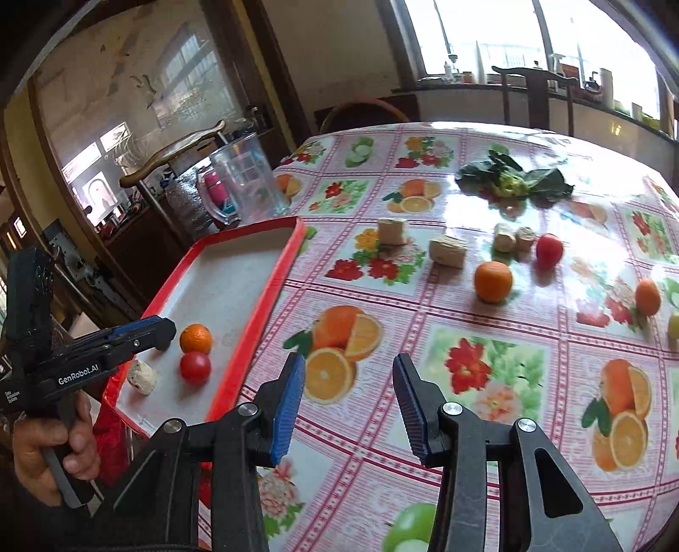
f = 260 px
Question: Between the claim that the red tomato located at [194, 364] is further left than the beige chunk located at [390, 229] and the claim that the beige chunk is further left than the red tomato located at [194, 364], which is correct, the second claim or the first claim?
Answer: the first claim

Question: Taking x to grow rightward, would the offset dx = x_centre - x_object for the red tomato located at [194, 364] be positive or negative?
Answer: positive

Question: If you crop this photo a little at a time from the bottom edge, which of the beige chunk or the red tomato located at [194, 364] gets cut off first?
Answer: the red tomato

